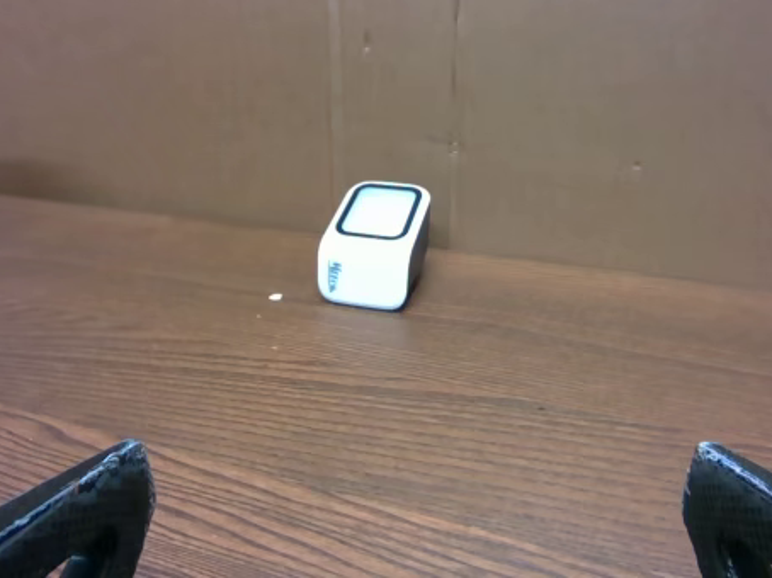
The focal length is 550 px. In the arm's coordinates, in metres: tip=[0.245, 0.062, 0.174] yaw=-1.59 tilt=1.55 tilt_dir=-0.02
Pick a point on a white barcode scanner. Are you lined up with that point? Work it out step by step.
White barcode scanner: at (373, 249)
Spot straight below the gripper: below the picture
Error right in the picture ~ -0.041 m
Error up in the picture ~ 0.393 m
Picture right, in the arm's axes = (cos(yaw), sin(yaw)) = (cos(-1.59), sin(-1.59)) = (-0.019, -1.000)
Picture up, in the arm's axes = (-sin(yaw), cos(yaw)) = (1.000, -0.019)
Move = error right * picture right + error up * picture up = -0.041 * (-0.019, -1.000) + 0.393 * (1.000, -0.019) = (0.394, 0.034) m
New position = tip + move = (0.245, 0.062) + (0.394, 0.034) = (0.639, 0.096) m
Length of the move = sqrt(0.394**2 + 0.034**2) = 0.395 m
Lined up (within 0.02 m)? 0.395 >= 0.02, so no
